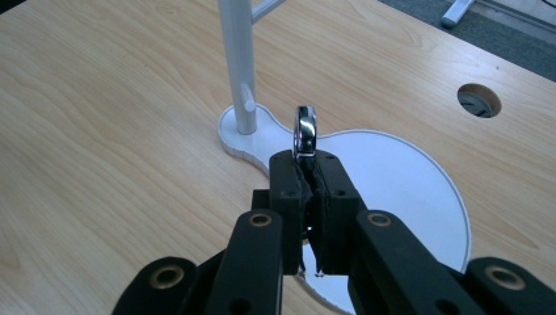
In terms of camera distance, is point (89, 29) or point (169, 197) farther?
point (89, 29)

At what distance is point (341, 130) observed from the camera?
305 millimetres

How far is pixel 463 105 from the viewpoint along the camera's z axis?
0.331 meters

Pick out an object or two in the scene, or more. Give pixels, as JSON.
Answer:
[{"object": "silver ring", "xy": [304, 130]}]

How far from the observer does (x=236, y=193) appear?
0.270m

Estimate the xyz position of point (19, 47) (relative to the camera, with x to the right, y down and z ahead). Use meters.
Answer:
(-0.311, -0.131, 0.342)

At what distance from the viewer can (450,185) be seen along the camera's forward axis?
267mm

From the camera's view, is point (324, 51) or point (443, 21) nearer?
point (324, 51)

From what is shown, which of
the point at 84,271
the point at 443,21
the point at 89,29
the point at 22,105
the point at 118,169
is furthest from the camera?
the point at 443,21

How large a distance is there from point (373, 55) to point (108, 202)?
33.6 centimetres

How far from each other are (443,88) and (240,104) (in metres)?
0.251

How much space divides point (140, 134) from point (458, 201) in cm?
31.6

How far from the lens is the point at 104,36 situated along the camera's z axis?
1.163 ft

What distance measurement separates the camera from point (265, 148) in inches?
10.93

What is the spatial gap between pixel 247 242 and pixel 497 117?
1.206ft

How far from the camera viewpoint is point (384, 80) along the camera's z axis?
33.8cm

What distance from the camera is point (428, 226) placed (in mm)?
249

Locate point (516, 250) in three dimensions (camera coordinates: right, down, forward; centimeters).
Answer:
(21.5, 8.4, 25.5)
